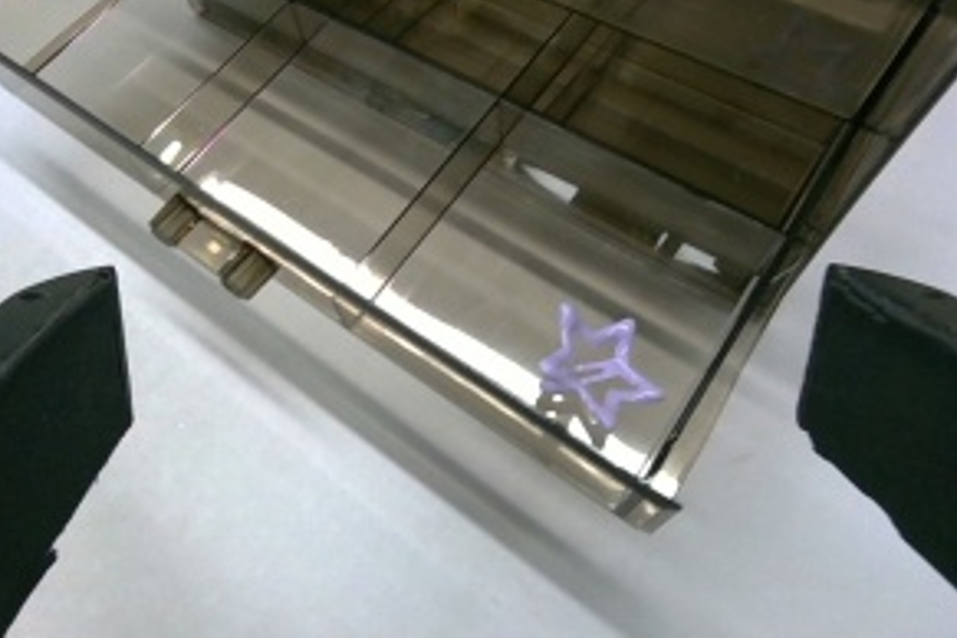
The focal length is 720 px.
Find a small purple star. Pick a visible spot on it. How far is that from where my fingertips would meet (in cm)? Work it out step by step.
Where the fingertips would meet: pixel (453, 284), depth ~ 11.2 cm
Small purple star: pixel (573, 376), depth ~ 18.9 cm
Ahead = object depth - fingertip depth = 18.9 - 11.2 = 7.7 cm
Right of the fingertips ~ 3.8 cm
Down from the fingertips ~ 2.9 cm
Distance = sqrt(ahead**2 + right**2 + down**2) = sqrt(7.7**2 + 3.8**2 + 2.9**2) = 9.1 cm
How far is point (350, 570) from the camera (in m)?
0.170
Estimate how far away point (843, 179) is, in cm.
14.7
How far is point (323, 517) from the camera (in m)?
0.177
